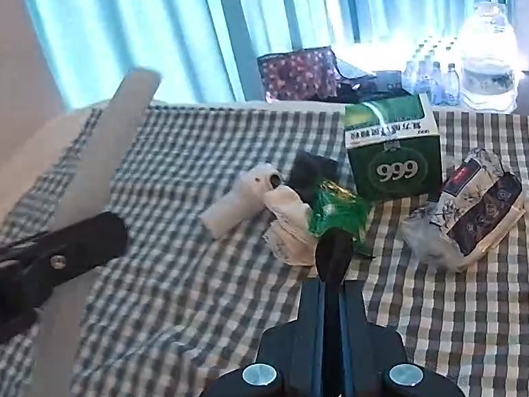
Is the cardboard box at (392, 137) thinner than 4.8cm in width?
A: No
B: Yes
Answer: A: No
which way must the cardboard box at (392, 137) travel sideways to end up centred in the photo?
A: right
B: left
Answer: B: left
